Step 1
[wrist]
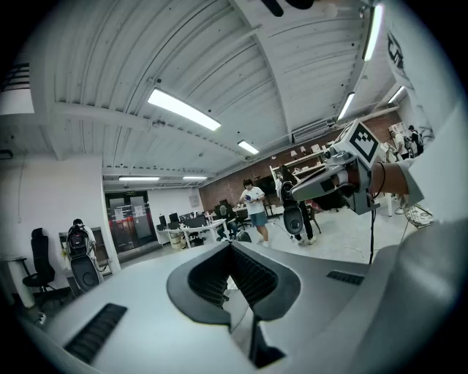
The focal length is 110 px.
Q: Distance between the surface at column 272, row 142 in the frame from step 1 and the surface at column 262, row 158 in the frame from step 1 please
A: About 3 feet.
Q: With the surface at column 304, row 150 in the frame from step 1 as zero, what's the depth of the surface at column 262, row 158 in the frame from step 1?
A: Depth difference is 4 feet.
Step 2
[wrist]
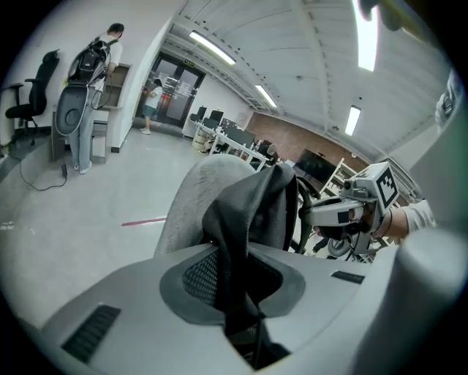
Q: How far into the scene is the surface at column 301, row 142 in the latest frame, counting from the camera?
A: Estimated at 12 feet.
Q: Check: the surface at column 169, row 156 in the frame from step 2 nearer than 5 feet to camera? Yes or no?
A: No
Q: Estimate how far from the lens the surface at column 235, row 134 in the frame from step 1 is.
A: It's about 9 feet away.
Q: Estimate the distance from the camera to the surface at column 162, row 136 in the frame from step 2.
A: Approximately 9 feet.
